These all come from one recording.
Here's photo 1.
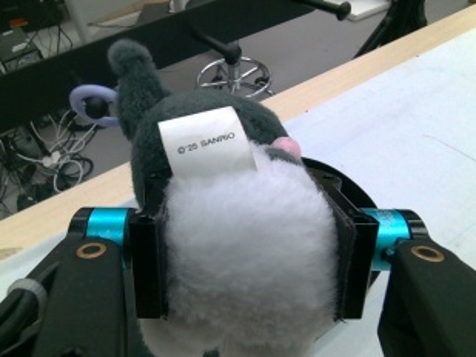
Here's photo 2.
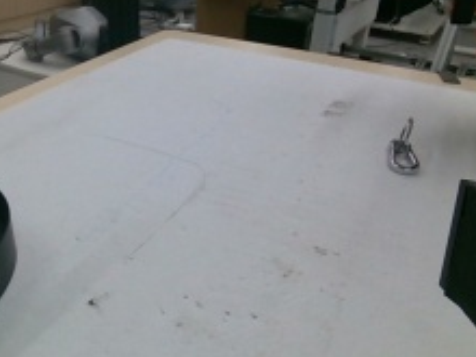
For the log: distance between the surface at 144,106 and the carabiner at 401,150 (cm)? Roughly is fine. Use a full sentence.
A straight line from the surface at 144,106 to the carabiner at 401,150 would be 25 cm long.
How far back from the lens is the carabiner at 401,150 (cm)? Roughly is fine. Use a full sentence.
The z-distance from the camera to the carabiner at 401,150 is 43 cm.
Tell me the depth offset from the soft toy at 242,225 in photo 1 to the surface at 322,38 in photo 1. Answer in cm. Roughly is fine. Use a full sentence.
From the viewpoint, the surface at 322,38 in photo 1 is farther than the soft toy at 242,225 in photo 1 by approximately 179 cm.
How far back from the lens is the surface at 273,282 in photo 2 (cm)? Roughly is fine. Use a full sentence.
The distance from the camera to the surface at 273,282 in photo 2 is 28 cm.
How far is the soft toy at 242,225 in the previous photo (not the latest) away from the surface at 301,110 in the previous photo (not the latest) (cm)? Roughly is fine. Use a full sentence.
Going straight from the soft toy at 242,225 in the previous photo (not the latest) to the surface at 301,110 in the previous photo (not the latest) covers 39 cm.
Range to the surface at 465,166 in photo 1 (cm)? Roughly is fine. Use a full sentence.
By my estimate, the surface at 465,166 in photo 1 is 35 cm from the camera.
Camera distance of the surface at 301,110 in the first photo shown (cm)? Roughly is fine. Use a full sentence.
The surface at 301,110 in the first photo shown appears at a camera distance of 45 cm.
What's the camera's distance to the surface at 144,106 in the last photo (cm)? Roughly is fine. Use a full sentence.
The camera's distance to the surface at 144,106 in the last photo comes out to 48 cm.
